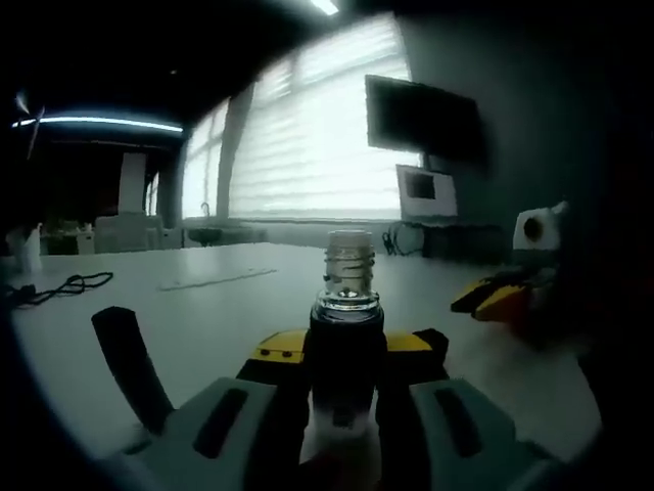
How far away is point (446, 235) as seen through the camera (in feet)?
3.31

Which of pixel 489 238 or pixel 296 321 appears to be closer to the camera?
pixel 296 321

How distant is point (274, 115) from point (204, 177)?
161.3cm

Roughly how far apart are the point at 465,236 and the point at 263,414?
1.14m

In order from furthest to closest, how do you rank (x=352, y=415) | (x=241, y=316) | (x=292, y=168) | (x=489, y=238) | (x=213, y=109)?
(x=213, y=109)
(x=292, y=168)
(x=489, y=238)
(x=241, y=316)
(x=352, y=415)

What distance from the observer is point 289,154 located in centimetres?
170.8

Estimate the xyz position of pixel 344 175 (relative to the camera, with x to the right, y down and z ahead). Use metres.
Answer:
(0.070, -0.400, 1.418)

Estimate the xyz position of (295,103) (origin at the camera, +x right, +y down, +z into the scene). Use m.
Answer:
(-0.352, -1.190, 1.685)

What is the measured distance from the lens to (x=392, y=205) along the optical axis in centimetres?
124.0

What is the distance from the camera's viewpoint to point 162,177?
4146mm

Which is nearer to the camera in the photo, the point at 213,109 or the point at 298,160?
the point at 298,160

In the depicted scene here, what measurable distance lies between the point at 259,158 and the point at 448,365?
2.17 metres

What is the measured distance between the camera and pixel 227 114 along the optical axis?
243.2 cm

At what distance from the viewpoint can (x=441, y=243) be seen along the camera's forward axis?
40.20 inches

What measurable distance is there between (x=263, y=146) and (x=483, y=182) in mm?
1883

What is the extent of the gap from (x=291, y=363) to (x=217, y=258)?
0.70m

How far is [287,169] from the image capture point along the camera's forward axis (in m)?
1.72

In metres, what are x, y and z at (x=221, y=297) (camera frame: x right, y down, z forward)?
(-0.191, 0.105, 0.318)

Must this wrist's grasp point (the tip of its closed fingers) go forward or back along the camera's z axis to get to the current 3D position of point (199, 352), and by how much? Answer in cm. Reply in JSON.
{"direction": "forward", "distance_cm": 3.3}

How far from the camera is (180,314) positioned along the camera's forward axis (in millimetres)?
226

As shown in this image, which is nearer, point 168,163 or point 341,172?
point 341,172

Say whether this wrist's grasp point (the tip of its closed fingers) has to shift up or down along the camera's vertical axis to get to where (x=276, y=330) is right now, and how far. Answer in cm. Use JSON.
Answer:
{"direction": "down", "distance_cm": 6.1}

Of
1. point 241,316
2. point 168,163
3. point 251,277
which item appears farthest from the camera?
point 168,163

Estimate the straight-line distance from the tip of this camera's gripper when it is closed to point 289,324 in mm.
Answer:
148

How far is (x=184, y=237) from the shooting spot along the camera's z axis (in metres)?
2.22

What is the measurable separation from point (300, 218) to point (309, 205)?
124 millimetres

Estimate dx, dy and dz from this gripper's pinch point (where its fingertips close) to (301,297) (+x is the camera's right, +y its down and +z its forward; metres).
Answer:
(-0.052, 0.054, 0.227)
